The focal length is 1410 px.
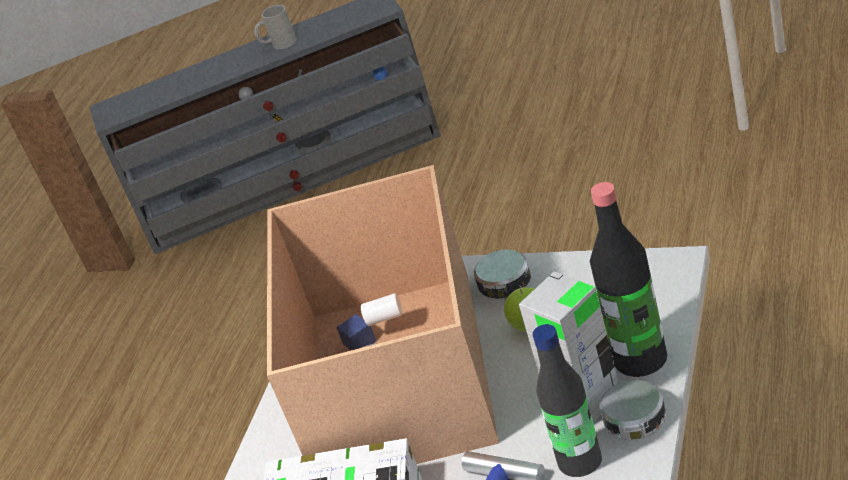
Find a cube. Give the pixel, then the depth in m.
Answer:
(355, 333), 2.129 m

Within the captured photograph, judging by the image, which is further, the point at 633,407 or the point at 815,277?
the point at 815,277

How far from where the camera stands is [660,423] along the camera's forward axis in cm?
186.6

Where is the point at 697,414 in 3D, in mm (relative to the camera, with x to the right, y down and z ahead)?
(581, 371, 2989)

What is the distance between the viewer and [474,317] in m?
2.12

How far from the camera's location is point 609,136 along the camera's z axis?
3.88 meters

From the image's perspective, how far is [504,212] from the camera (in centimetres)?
373.3

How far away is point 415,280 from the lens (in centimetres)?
222.3

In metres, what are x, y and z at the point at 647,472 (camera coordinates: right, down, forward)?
(0.289, 0.301, 1.819)

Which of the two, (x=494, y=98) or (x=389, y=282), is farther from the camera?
(x=494, y=98)

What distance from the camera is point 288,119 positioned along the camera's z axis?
3.76m

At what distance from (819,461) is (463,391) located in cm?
121.8

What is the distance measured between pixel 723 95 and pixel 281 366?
2321mm

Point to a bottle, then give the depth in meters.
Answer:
[625, 291], 1.866 meters

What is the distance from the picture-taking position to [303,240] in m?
2.16

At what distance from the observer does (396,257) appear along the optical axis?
86.33 inches

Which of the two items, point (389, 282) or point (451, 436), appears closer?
point (451, 436)

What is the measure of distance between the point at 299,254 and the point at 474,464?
18.93 inches

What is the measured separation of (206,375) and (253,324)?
19.6cm
